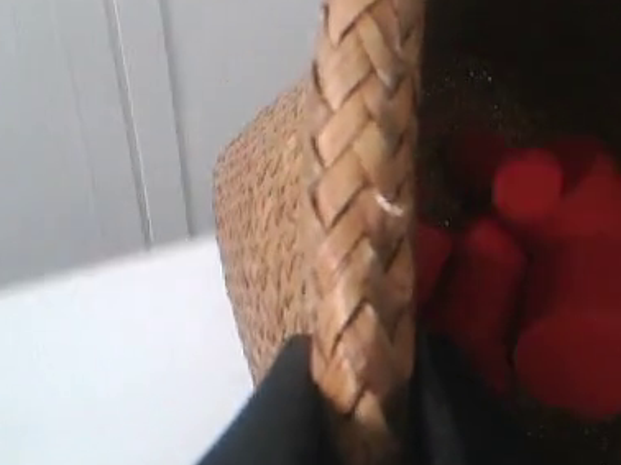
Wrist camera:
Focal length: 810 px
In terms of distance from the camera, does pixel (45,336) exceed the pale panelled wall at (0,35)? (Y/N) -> N
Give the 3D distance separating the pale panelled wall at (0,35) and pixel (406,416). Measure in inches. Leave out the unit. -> 32.4
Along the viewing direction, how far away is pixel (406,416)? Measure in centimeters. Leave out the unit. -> 9.5
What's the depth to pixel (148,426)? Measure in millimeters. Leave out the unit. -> 561
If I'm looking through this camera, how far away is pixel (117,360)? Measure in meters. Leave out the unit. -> 0.615
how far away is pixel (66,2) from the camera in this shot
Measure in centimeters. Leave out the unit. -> 83.1
